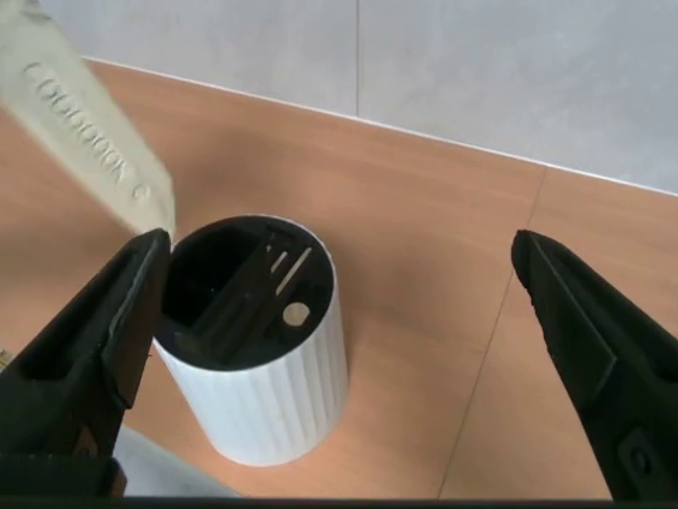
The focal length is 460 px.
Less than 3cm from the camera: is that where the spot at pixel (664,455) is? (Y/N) N
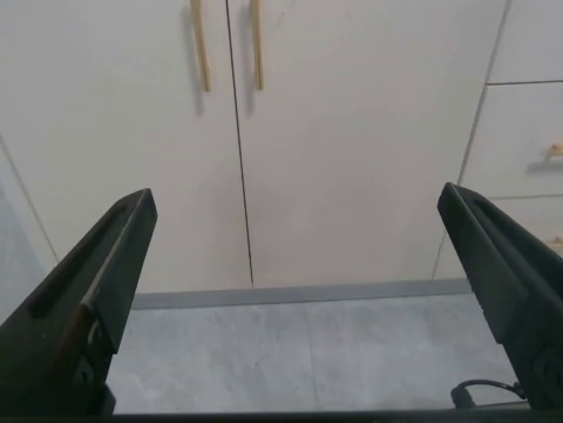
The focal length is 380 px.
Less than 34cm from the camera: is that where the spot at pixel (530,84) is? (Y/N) N
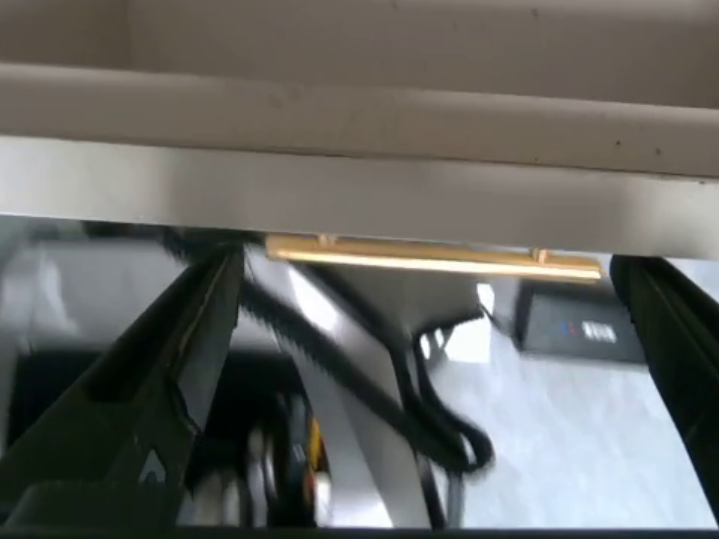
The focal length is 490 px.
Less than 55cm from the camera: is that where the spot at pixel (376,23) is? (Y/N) Y
